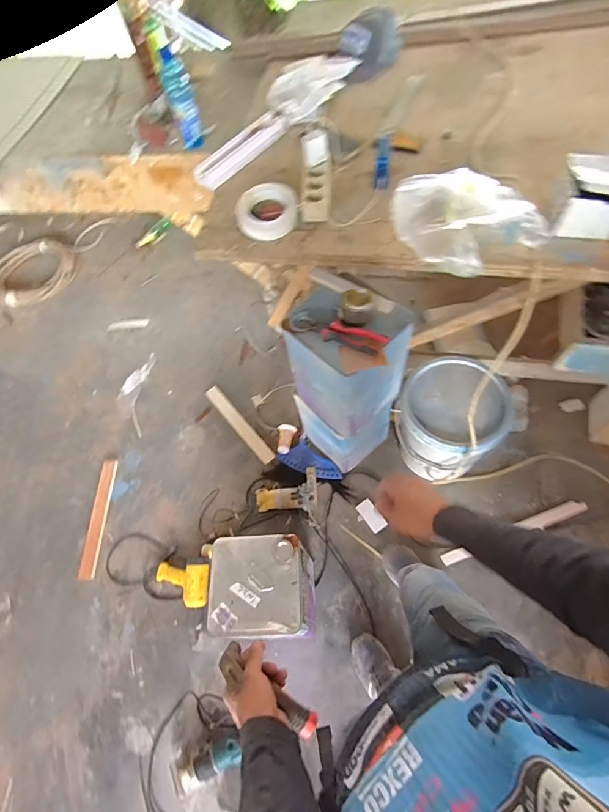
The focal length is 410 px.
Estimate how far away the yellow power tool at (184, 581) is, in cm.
134.2
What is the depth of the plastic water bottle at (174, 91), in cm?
103.2
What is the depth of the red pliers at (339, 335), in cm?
92.6
